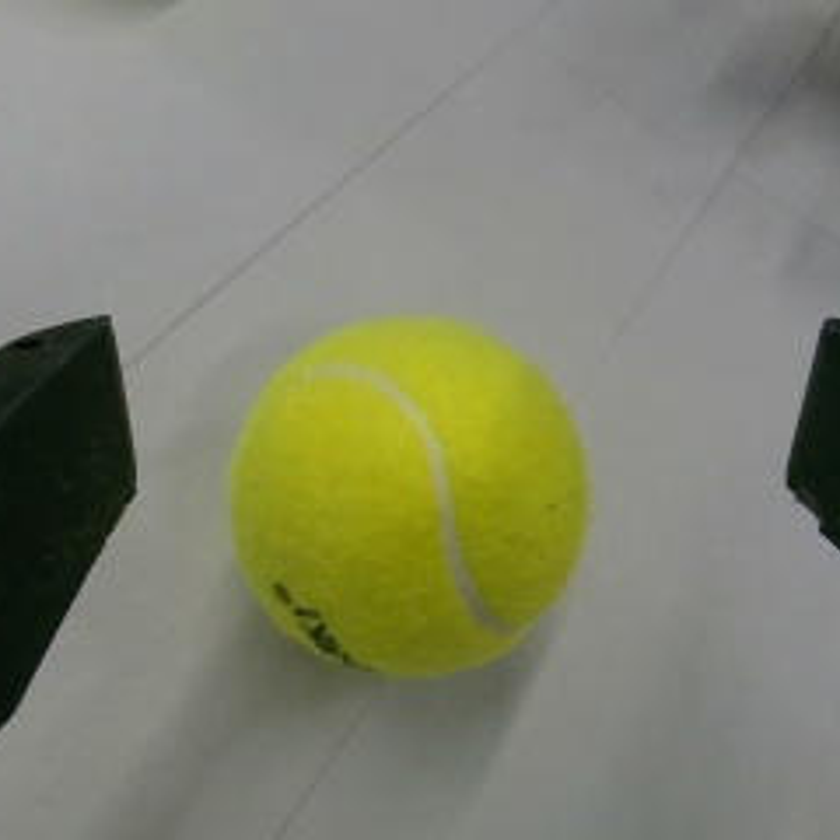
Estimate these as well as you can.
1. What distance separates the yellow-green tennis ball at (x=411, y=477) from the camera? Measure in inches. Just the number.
4.5
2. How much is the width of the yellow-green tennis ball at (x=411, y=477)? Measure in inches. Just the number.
2.4
